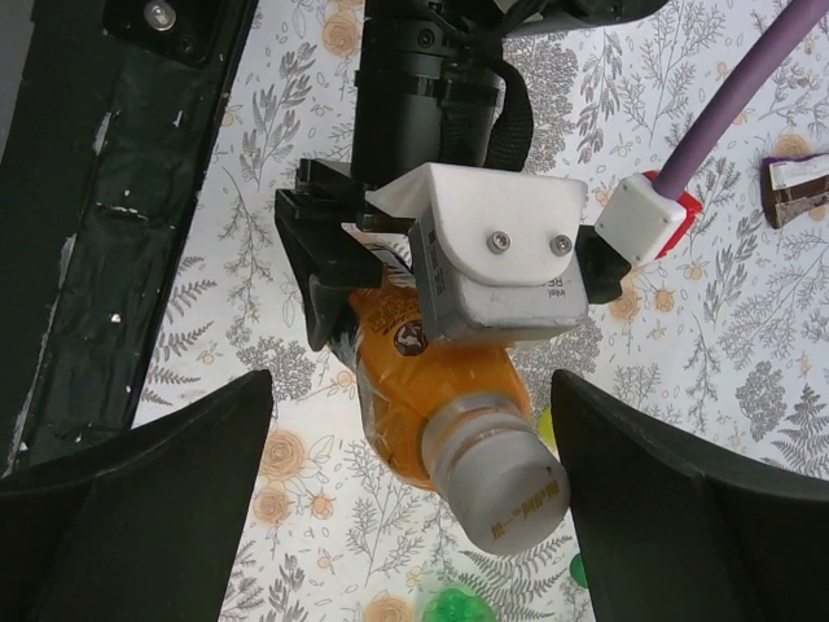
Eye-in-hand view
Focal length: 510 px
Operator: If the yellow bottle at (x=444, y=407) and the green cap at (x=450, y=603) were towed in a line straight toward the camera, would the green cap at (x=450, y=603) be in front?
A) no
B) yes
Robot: A
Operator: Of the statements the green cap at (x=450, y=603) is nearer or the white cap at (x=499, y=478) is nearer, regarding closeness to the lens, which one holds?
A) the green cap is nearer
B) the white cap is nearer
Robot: B
